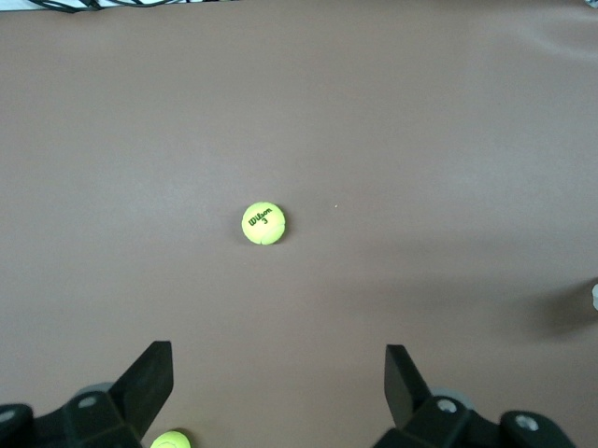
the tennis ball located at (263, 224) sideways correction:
left 0.050 meters
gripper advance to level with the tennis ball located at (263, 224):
0.396 meters
